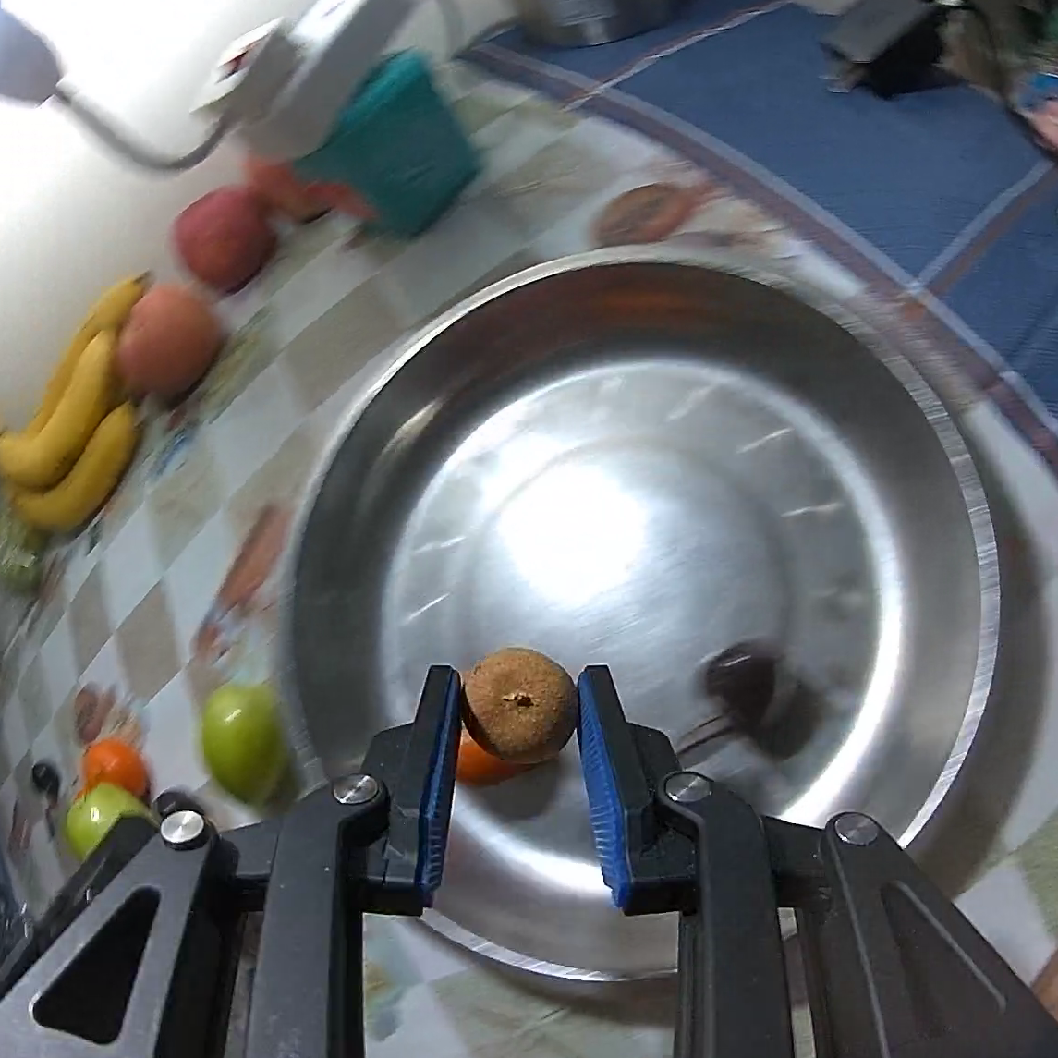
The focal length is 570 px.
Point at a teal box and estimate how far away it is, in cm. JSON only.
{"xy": [399, 146], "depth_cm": 22.6}
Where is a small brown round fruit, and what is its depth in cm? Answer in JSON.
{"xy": [522, 696], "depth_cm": 11.4}
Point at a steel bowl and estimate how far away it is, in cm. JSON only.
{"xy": [640, 463], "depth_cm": 18.9}
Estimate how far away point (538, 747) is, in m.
0.111
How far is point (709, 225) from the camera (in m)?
0.201
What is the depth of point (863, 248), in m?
0.172
